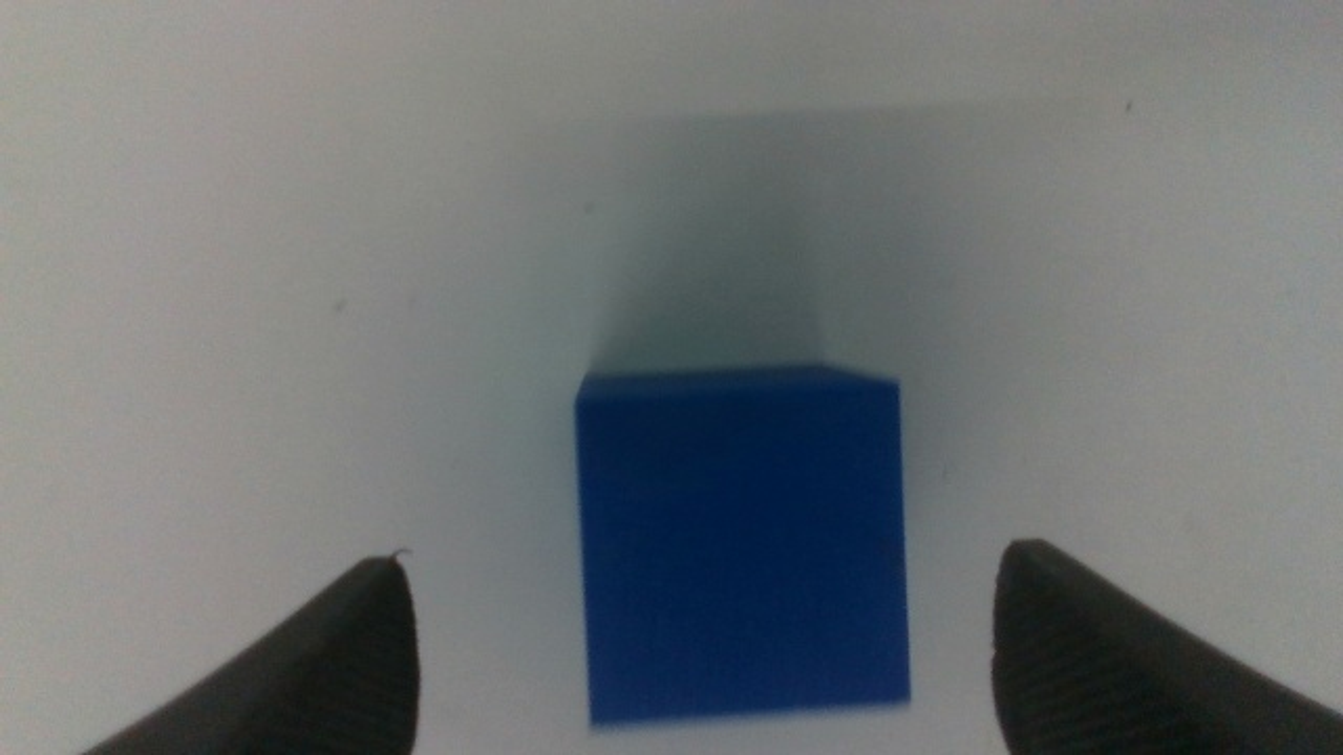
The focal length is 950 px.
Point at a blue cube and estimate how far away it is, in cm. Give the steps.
Location: (743, 521)
Edges: (584, 551), (900, 536)
Size in pixels = sqrt((900 - 584)^2 + (551 - 536)^2) = 316 px
Actual size: about 5.0 cm
Depth = focal length * actual size / size in pixels = 950 * 5.0 / 316 = 15.0 cm
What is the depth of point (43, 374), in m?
0.188
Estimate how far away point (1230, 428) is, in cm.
20.5
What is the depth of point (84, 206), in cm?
18.6
